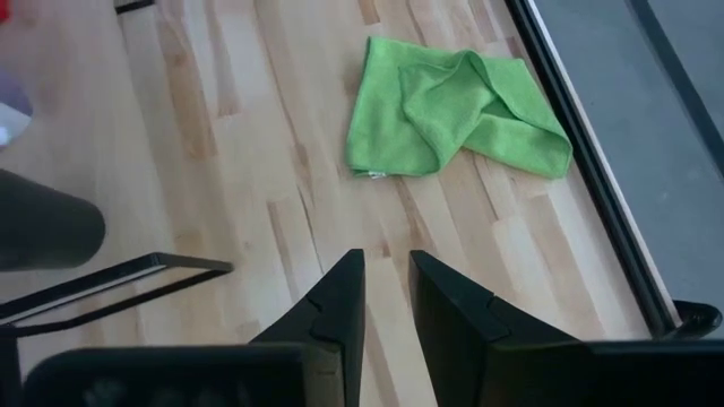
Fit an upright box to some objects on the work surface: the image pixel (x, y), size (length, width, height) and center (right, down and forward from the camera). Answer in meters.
green cloth: [415, 107], [0.279, 0.182, 0.037], [0.124, -0.126, 0.479] m

